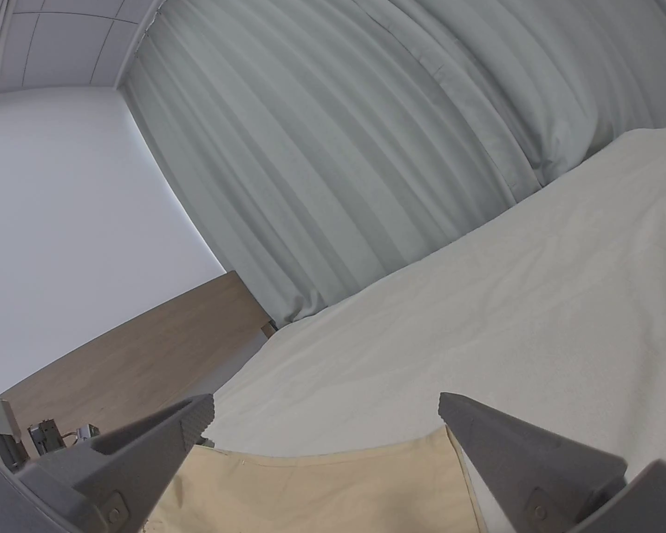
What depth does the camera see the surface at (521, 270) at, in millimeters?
The depth is 377 millimeters.
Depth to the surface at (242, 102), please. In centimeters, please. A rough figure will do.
Maybe 104 centimeters.
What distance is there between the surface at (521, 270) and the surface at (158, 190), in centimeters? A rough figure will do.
Around 183 centimeters, point to point.
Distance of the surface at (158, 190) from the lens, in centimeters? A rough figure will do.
It's roughly 132 centimeters from the lens.
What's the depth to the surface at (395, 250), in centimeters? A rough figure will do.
102 centimeters or so.
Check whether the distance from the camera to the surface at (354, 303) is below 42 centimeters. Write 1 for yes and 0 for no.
0
